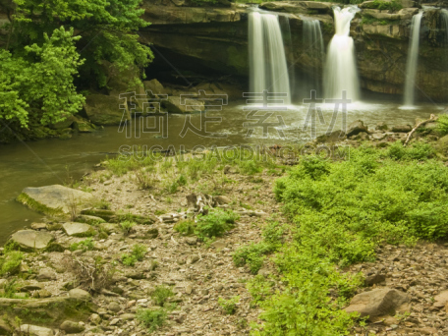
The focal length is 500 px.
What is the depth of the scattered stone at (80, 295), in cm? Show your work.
Edges: (68, 291), (90, 298)
True span ≈ 32.8 cm
Span in the image = √((90 - 68)² + (298 - 291)²) = 23 px
Depth = focal length · true span / span in the image = 500 · 32.8 / 23 = 713.0 cm
